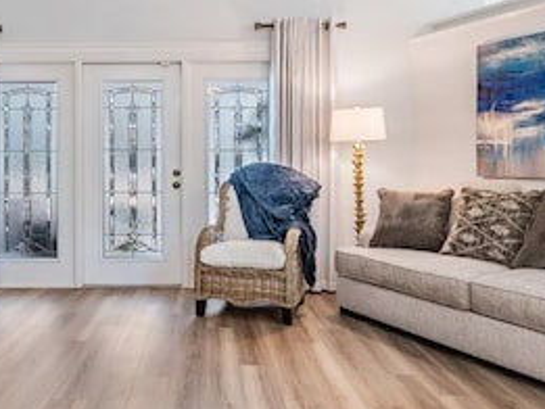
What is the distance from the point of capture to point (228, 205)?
4.53 metres

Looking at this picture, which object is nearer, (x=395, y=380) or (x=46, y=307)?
(x=395, y=380)

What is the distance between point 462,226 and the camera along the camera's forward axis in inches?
154

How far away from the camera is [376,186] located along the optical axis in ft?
16.8

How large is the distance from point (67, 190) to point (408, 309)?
3006mm

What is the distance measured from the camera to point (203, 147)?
497 cm

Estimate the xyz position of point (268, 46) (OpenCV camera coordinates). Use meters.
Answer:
(-0.06, -1.37, 4.93)

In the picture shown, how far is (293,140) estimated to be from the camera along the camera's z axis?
4882 millimetres

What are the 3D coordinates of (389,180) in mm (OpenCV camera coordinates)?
(991, -214, 5143)

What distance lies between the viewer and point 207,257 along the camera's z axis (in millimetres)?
3931

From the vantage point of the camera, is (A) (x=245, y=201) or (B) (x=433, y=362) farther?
(A) (x=245, y=201)

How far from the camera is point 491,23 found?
4510mm

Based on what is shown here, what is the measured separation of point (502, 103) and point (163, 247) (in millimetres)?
2941

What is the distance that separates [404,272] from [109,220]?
2636 mm

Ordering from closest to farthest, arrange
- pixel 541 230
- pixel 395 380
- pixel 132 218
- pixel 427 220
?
1. pixel 395 380
2. pixel 541 230
3. pixel 427 220
4. pixel 132 218

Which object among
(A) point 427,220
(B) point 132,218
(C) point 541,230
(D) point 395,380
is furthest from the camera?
(B) point 132,218

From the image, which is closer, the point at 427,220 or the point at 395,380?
the point at 395,380

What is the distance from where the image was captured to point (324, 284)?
195 inches

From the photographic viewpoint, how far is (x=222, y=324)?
3.83m

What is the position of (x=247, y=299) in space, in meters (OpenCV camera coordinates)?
(-0.19, 0.65, 3.92)

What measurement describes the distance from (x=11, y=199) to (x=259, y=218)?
2296mm

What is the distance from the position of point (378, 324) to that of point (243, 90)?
233 centimetres

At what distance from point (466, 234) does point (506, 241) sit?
26 centimetres
